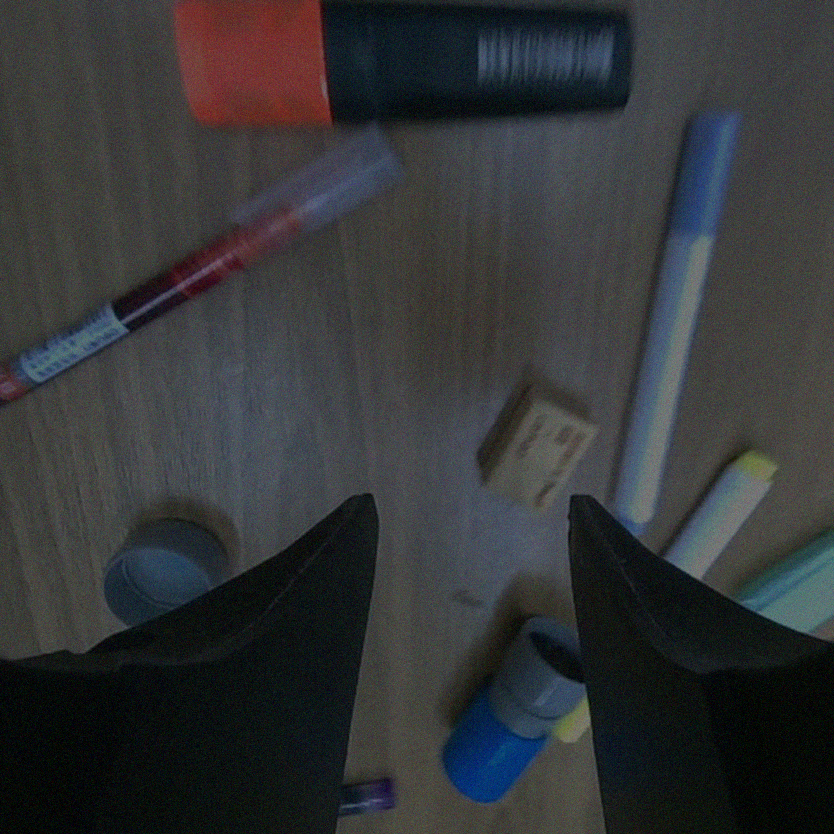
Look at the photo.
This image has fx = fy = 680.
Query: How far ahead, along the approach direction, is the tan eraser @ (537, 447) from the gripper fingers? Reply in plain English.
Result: 0.046 metres more.
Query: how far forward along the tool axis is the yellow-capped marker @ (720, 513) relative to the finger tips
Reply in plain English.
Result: 0.036 metres.
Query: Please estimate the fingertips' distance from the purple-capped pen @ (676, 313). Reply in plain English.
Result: Close to 0.085 metres.
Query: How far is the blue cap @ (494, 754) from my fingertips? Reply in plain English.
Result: About 0.116 metres.
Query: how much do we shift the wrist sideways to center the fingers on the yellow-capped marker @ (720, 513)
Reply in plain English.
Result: Estimate: 0.077 metres to the right.
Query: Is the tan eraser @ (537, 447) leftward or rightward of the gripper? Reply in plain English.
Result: right
